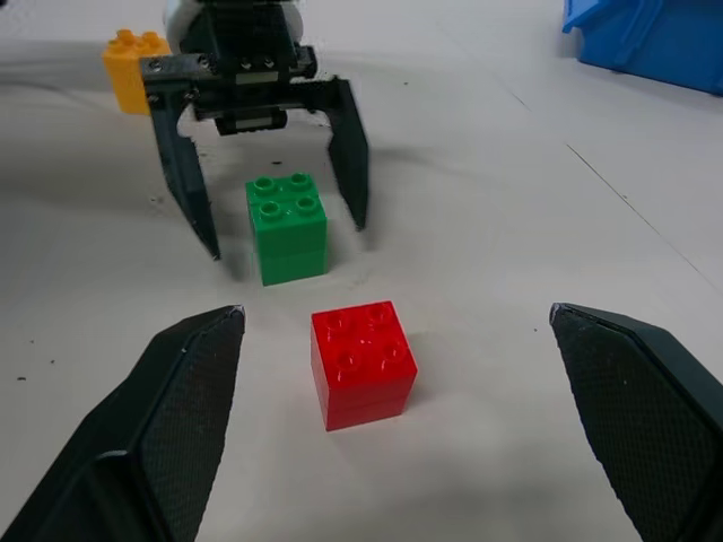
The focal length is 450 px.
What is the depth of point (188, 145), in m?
0.190
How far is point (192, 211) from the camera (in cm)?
18.5
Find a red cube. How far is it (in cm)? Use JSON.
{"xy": [362, 360], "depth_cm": 14.1}
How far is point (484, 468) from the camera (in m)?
0.155
